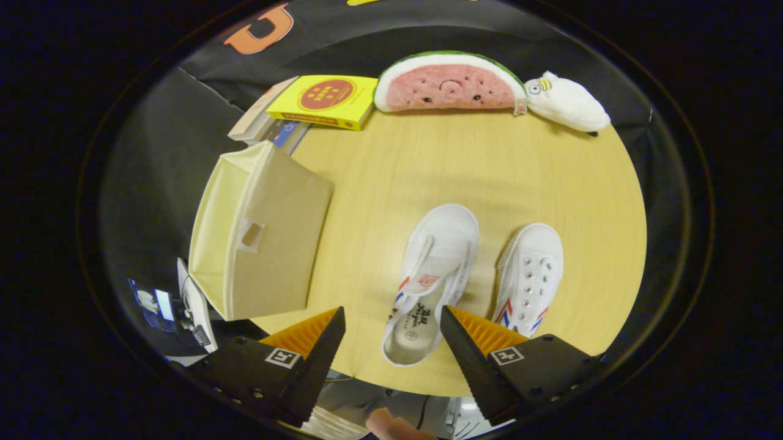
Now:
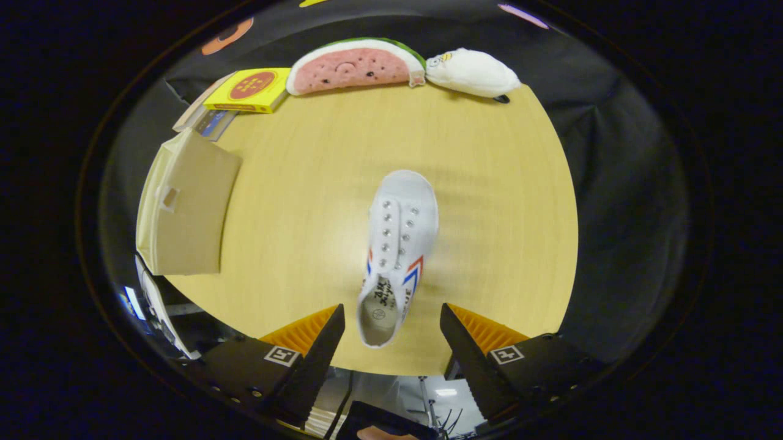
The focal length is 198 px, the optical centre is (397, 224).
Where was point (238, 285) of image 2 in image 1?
hidden
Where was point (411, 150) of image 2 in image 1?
[533, 192]
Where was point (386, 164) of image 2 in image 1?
[513, 207]
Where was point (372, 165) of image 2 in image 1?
[500, 207]
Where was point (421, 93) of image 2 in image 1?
[525, 123]
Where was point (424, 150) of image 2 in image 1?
[544, 192]
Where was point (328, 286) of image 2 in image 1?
hidden
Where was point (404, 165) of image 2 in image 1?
[530, 208]
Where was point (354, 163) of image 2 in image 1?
[481, 203]
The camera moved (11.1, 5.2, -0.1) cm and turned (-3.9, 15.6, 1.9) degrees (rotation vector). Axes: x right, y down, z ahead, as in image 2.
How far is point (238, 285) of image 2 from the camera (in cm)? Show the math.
Same point in image 1: hidden, so can't triangulate
Estimated depth ≈ 25.1 cm
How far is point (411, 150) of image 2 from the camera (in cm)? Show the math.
Same point in image 1: (533, 192)
Lens distortion: too large to triangulate
Estimated depth ≈ 28.8 cm
